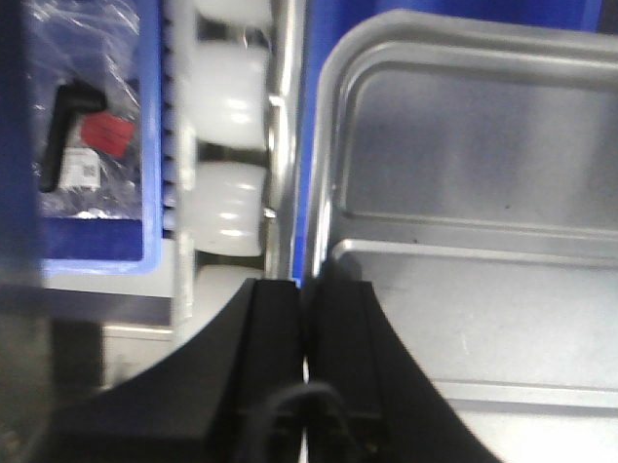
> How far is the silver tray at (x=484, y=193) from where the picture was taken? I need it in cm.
The distance from the camera to the silver tray at (x=484, y=193) is 14.0 cm.
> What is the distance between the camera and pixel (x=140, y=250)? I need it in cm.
Seen from the camera, pixel (x=140, y=250) lies at a depth of 57.3 cm.
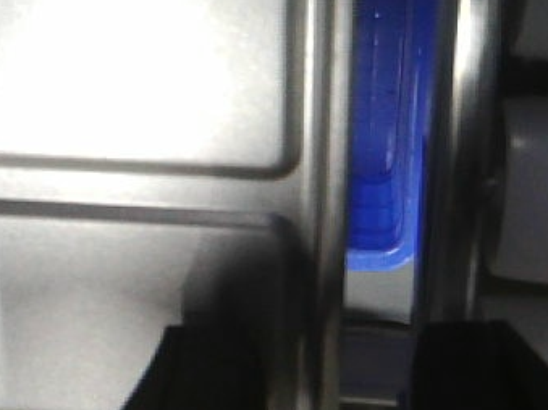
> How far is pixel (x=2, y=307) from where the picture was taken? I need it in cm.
The distance from the camera to pixel (x=2, y=307) is 12.5 cm.
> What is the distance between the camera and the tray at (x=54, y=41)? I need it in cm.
Seen from the camera, the tray at (x=54, y=41) lies at a depth of 10.8 cm.
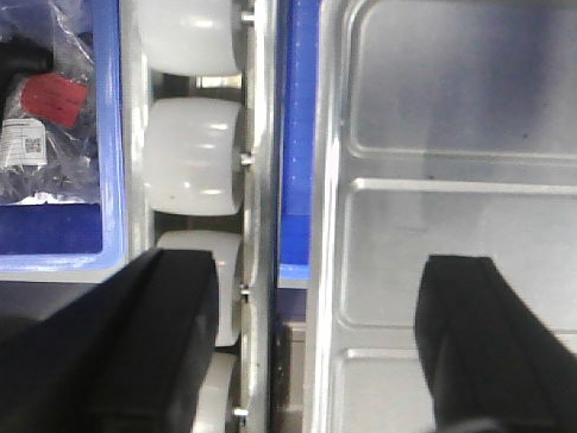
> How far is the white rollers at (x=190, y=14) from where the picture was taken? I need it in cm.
The distance from the camera to the white rollers at (x=190, y=14) is 13.4 cm.
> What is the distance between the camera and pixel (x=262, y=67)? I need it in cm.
Seen from the camera, pixel (x=262, y=67) lies at a depth of 14.3 cm.
